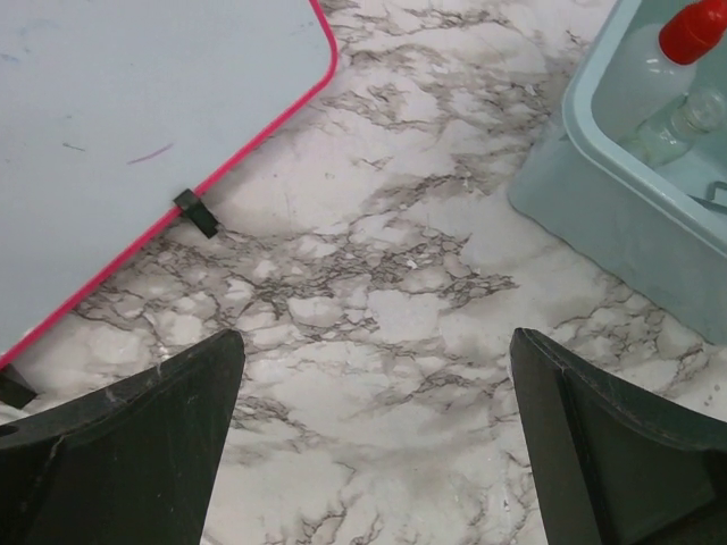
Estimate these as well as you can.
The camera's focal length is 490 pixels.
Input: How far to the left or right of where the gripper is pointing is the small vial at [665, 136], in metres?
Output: right by 0.225 metres
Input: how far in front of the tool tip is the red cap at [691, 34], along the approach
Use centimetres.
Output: approx. 25.1 centimetres
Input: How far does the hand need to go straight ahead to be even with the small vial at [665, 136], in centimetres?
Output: approx. 26.5 centimetres
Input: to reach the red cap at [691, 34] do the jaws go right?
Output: yes
